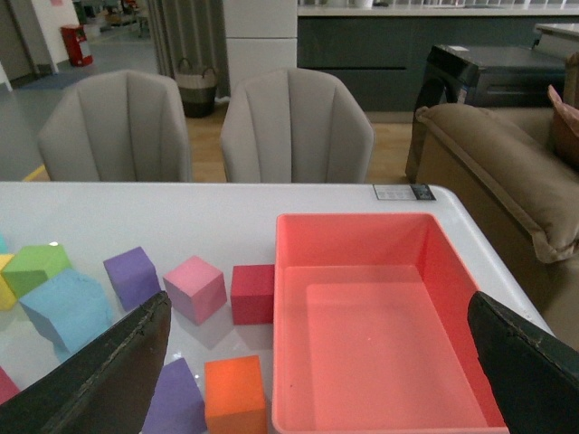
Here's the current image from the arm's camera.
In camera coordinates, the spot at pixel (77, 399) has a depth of 0.063m.
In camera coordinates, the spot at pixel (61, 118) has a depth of 1.166m.
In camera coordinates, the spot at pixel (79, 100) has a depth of 1.209m.
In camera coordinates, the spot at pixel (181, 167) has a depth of 1.241m.
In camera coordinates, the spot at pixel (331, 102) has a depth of 1.116m.
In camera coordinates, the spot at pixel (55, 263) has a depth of 0.544m.
